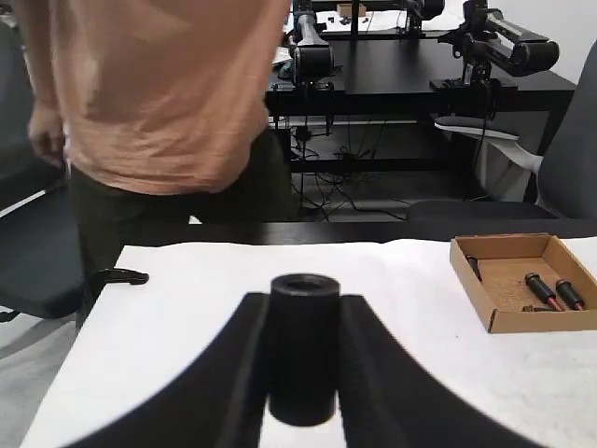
the surface at x=114, y=277 vs the single black sleeve @ x=303, y=365, which is further away
Reply in plain English. -> Farther: the surface at x=114, y=277
Checking: how far is the surface at x=583, y=220 from my camera right now? Reply in plain English. -> 804 mm, roughly.
Give an estimate of the distance between the surface at x=436, y=168 and the single black sleeve @ x=303, y=365. Reply in plain English. -> Close to 2471 mm.
How far is the surface at x=118, y=431 from me, looking through this camera? Reply in plain English. -> Its depth is about 61 mm.
